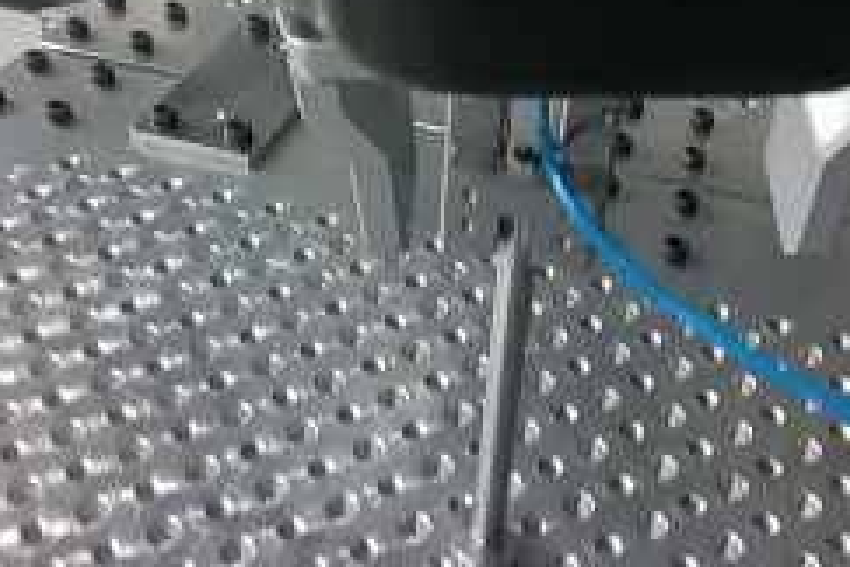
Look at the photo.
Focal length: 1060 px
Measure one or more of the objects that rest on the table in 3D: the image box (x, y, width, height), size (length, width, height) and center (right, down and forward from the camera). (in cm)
1. metal rod: [472, 220, 63, 333]; [0.8, 0.5, 10.4]; [1.7, 3.2, 24.7] cm

